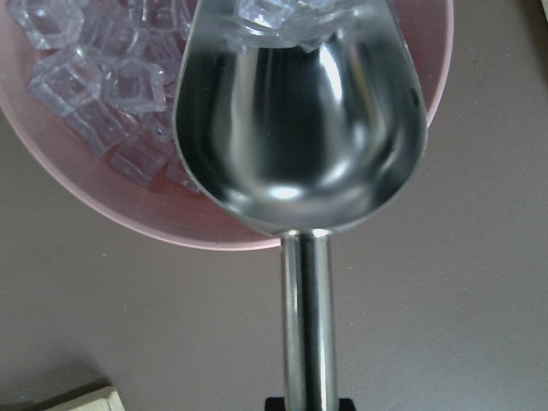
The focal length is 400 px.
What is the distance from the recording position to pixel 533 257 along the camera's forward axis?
0.293 meters

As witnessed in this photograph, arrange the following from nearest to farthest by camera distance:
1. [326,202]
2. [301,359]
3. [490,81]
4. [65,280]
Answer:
[301,359]
[326,202]
[65,280]
[490,81]

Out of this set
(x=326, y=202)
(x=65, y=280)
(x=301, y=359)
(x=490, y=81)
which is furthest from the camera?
(x=490, y=81)

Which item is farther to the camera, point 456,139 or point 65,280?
point 456,139

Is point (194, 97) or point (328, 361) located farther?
point (194, 97)

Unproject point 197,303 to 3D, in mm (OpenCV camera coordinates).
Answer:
(-53, 68, 269)

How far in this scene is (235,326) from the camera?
27.3cm

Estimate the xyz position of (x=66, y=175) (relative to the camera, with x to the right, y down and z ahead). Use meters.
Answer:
(-0.086, -0.012, 0.163)

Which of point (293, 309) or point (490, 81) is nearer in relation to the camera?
point (293, 309)

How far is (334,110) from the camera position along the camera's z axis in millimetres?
140

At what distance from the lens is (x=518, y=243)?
0.955ft

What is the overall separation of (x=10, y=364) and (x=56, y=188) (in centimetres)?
12.0

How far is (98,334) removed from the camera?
263 millimetres

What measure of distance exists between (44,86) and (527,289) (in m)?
0.337

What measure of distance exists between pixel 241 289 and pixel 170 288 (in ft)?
0.157

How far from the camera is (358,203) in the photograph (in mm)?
134

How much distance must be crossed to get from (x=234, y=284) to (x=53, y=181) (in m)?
0.135

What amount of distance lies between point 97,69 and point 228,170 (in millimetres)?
109

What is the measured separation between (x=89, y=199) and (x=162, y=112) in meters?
0.070

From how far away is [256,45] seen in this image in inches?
5.83

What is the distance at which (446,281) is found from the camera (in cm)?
28.7

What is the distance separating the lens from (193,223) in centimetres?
18.3

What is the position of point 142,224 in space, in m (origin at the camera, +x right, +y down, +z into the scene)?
(-0.056, 0.009, 0.167)
